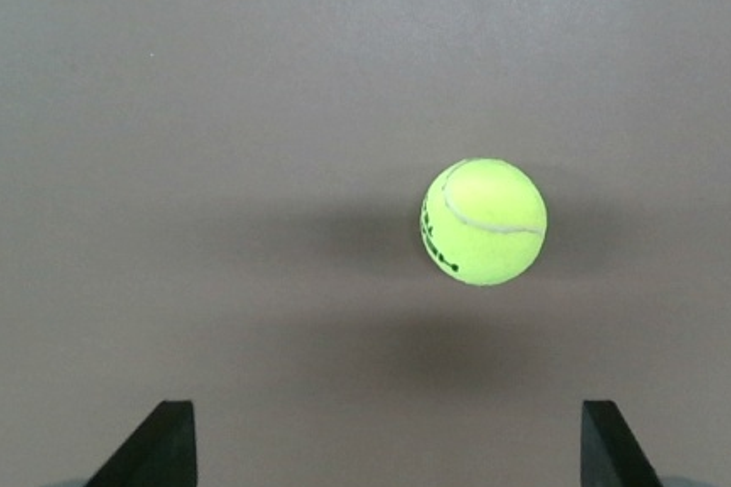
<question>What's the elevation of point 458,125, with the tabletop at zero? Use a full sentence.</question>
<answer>Measured up from the tabletop, point 458,125 is at 0 mm.</answer>
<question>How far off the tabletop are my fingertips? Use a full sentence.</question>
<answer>To bring its tips level with the tabletop, the hand must descend 212 mm.</answer>
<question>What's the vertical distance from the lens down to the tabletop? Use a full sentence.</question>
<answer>The lens's height over the tabletop is 367 mm.</answer>
